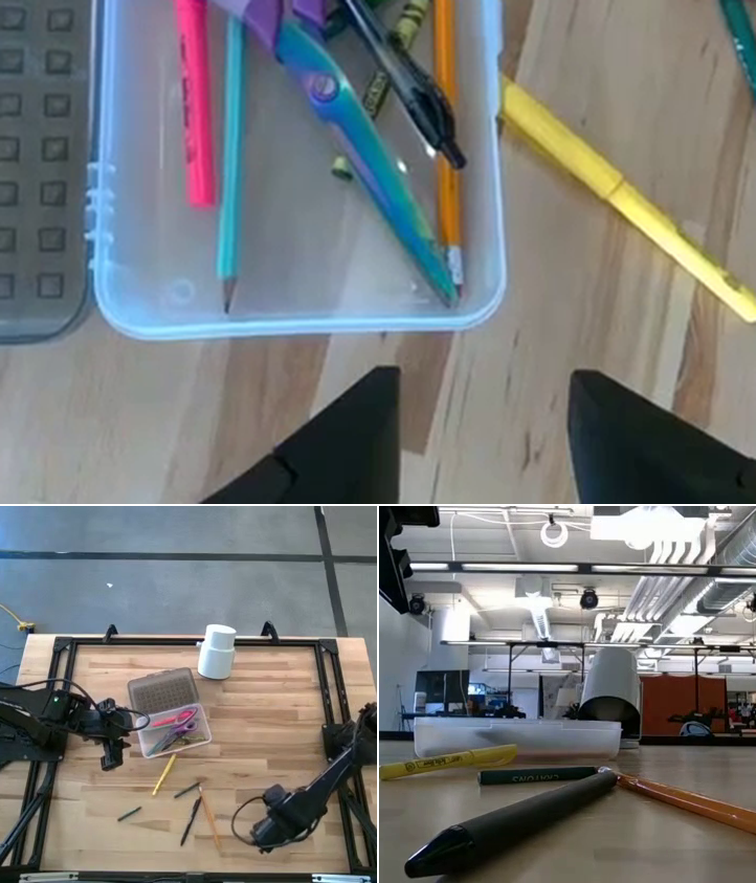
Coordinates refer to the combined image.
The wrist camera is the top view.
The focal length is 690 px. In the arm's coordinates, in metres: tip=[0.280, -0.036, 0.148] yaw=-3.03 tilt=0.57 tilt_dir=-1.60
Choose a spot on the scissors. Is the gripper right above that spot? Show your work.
Scissors: at (306, 67)
Spot straight below the gripper: (429, 423)
Error right in the image ≈ -0.046 m
Error up in the image ≈ 0.126 m
Image right, in the arm's axes = (cos(yaw), sin(yaw)) = (cos(-3.03), sin(-3.03)) = (-0.994, -0.111)
Image up, in the arm's axes = (-sin(yaw), cos(yaw)) = (0.111, -0.994)
Move = error right × image right + error up × image up = -0.046 × (-0.994, -0.111) + 0.126 × (0.111, -0.994) = (0.060, -0.120) m
New position = tip + move = (0.280, -0.036) + (0.060, -0.120) = (0.340, -0.156) m
Distance to move = √(0.060² + (-0.120)²) = 0.134 m
Lined up (within 0.02 m)? 0.134 ≥ 0.02, so no
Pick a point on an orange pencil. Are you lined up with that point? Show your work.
Orange pencil: at (449, 86)
Spot straight below the gripper: (429, 423)
Error right in the image ≈ 0.007 m
Error up in the image ≈ 0.128 m
Image right, in the arm's axes = (cos(yaw), sin(yaw)) = (cos(-3.03), sin(-3.03)) = (-0.994, -0.111)
Image up, in the arm's axes = (-sin(yaw), cos(yaw)) = (0.111, -0.994)
Move = error right × image right + error up × image up = 0.007 × (-0.994, -0.111) + 0.128 × (0.111, -0.994) = (0.007, -0.128) m
New position = tip + move = (0.280, -0.036) + (0.007, -0.128) = (0.287, -0.164) m
Distance to move = √(0.007² + (-0.128)²) = 0.128 m
Lined up (within 0.02 m)? 0.128 ≥ 0.02, so no
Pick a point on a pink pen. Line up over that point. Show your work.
Pink pen: at (191, 45)
Spot straight below the gripper: (429, 423)
Error right in the image ≈ -0.089 m
Error up in the image ≈ 0.137 m
Image right, in the arm's axes = (cos(yaw), sin(yaw)) = (cos(-3.03), sin(-3.03)) = (-0.994, -0.111)
Image up, in the arm's axes = (-sin(yaw), cos(yaw)) = (0.111, -0.994)
Move = error right × image right + error up × image up = -0.089 × (-0.994, -0.111) + 0.137 × (0.111, -0.994) = (0.104, -0.126) m
New position = tip + move = (0.280, -0.036) + (0.104, -0.126) = (0.384, -0.162) m
Distance to move = √(0.104² + (-0.126)²) = 0.163 m
Lined up already (within 0.02 m)? 0.163 ≥ 0.02, so no
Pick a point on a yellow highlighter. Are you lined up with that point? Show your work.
Yellow highlighter: at (633, 206)
Spot straight below the gripper: (429, 423)
Error right in the image ≈ 0.076 m
Error up in the image ≈ 0.080 m
Image right, in the arm's axes = (cos(yaw), sin(yaw)) = (cos(-3.03), sin(-3.03)) = (-0.994, -0.111)
Image up, in the arm's axes = (-sin(yaw), cos(yaw)) = (0.111, -0.994)
Move = error right × image right + error up × image up = 0.076 × (-0.994, -0.111) + 0.080 × (0.111, -0.994) = (-0.067, -0.088) m
New position = tip + move = (0.280, -0.036) + (-0.067, -0.088) = (0.213, -0.124) m
Distance to move = √((-0.067)² + (-0.088)²) = 0.111 m
Lined up (within 0.02 m)? 0.111 ≥ 0.02, so no
